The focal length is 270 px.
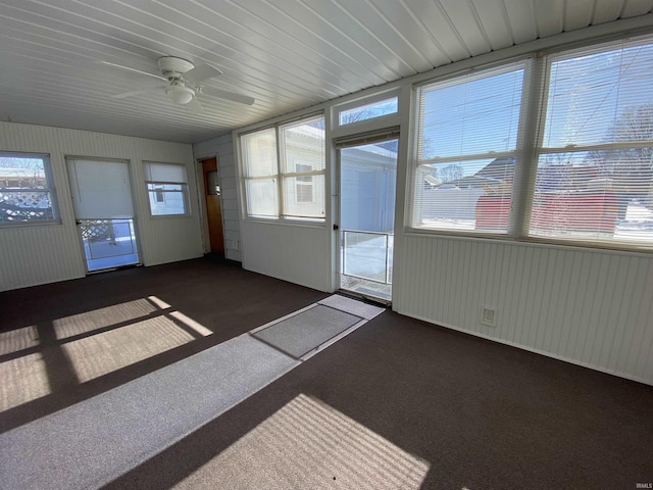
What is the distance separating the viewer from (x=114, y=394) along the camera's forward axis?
1.92 metres

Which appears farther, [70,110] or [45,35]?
[70,110]

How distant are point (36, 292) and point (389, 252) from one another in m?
5.17

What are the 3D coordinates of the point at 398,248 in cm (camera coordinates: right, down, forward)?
(83, 4, 310)

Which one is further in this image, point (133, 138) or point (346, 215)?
point (133, 138)

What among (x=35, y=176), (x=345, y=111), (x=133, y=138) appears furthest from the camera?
(x=133, y=138)

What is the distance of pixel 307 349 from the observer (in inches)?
97.0

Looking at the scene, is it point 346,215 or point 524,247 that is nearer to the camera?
point 524,247

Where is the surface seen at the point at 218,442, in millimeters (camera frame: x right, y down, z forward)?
(-616, 1129, 1540)

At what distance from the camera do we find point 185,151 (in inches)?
231

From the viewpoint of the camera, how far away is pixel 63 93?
2.96m

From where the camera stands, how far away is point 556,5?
1702 mm

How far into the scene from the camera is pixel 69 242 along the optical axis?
457 centimetres

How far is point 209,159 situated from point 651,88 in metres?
6.25

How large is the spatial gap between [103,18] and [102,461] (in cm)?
268

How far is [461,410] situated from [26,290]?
233 inches

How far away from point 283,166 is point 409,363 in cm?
325

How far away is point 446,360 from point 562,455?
0.89 m

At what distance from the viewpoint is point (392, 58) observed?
7.79 ft

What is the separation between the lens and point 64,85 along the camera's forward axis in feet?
9.07

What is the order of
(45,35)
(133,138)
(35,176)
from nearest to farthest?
(45,35), (35,176), (133,138)

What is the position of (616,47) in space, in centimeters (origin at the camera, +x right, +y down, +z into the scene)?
(203, -138, 189)

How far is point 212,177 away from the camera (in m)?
5.95
